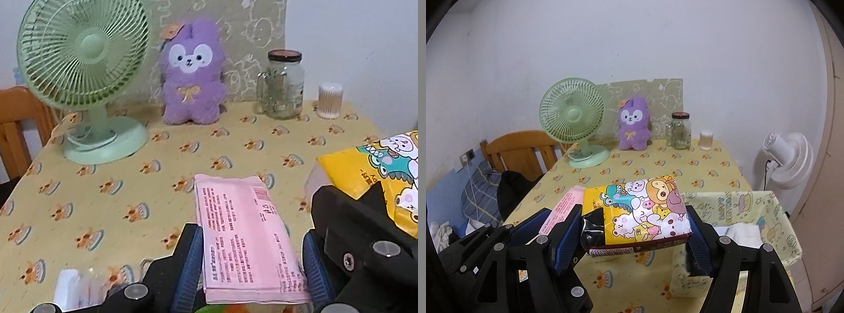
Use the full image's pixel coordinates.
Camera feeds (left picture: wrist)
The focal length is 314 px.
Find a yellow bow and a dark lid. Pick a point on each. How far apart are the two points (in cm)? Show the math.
Yellow bow: at (189, 93), depth ≈ 61.2 cm
Dark lid: at (285, 56), depth ≈ 61.0 cm
Difference across the image ≈ 20.7 cm
Depth difference = 61.2 - 61.0 = 0.2 cm
Distance = √(difference across the image² + depth difference²) = √(20.7² + 0.2²) = 20.7 cm
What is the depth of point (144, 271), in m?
0.314
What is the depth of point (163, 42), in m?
0.650
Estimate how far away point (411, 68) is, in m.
0.786
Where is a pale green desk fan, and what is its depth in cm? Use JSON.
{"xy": [86, 62], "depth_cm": 38.4}
